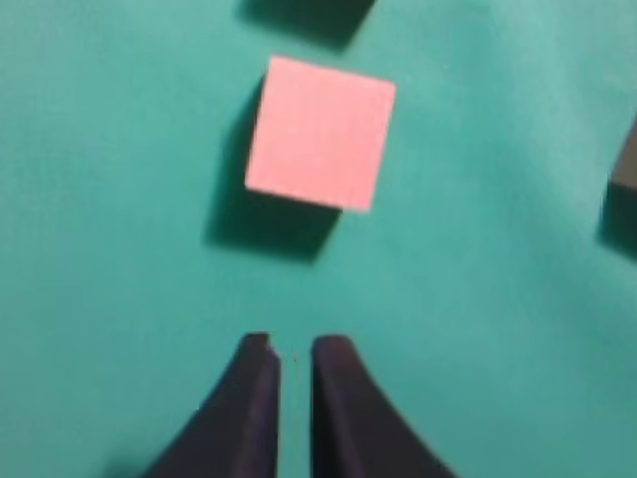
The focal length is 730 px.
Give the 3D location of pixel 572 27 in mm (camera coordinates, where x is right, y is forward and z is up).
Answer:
(70, 199, 58)

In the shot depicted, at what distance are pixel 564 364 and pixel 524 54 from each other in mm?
89

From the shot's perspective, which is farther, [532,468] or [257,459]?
[532,468]

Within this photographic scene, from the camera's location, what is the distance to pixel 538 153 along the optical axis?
20.3 centimetres

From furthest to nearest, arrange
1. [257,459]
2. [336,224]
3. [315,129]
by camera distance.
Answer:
[336,224] > [315,129] > [257,459]

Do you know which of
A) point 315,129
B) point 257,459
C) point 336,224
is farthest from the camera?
point 336,224

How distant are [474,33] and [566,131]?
38mm

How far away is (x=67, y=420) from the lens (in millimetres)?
204

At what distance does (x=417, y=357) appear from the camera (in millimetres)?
210

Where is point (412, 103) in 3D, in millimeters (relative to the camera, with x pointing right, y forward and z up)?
(26, 197, 37)

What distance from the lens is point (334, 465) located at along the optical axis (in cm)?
9.0

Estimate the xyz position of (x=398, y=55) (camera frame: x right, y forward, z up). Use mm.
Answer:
(22, 194, 50)

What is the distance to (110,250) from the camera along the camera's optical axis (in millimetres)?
194

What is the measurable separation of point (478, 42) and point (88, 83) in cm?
10.5

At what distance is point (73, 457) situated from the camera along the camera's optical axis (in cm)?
20.6

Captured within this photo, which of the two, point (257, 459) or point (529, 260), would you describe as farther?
point (529, 260)

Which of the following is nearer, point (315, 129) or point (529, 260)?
point (315, 129)

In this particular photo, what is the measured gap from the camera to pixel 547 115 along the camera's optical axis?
0.202 m

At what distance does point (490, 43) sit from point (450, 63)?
0.040 feet

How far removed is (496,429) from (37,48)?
0.539ft

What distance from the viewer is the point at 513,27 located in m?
0.197

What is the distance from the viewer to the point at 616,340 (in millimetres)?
216

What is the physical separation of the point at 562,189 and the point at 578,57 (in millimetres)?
37
